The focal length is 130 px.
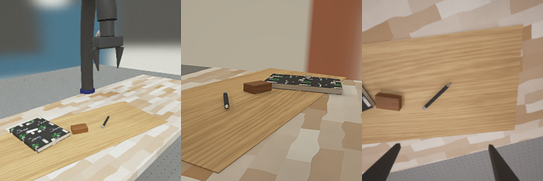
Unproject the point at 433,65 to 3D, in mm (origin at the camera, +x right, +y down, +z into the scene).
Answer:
(-43, -57, 291)

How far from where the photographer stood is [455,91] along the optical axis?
31.7 centimetres

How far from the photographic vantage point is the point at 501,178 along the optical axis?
3.41 inches

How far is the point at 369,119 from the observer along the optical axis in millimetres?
356

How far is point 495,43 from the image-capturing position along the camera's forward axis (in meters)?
0.270

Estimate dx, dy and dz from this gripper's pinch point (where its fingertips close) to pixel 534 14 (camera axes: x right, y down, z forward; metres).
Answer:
(0.169, -0.203, 0.125)

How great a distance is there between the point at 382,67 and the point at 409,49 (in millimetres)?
77

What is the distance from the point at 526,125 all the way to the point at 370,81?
42.5cm

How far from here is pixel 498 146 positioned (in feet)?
1.275

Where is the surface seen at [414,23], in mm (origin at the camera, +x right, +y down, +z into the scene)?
(-76, -135, 260)

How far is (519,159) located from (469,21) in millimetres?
1707

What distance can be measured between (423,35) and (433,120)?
0.705 ft

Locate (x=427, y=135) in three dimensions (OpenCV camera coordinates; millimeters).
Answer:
(-73, 129, 374)

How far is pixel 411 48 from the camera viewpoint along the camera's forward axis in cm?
27.8

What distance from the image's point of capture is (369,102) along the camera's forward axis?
1.043ft

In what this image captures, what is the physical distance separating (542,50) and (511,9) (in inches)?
4.40

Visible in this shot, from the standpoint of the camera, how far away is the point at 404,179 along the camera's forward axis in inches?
64.66

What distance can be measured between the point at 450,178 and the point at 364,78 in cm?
175.5

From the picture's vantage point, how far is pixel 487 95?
1.047 ft

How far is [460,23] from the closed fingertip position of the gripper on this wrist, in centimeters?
23.3
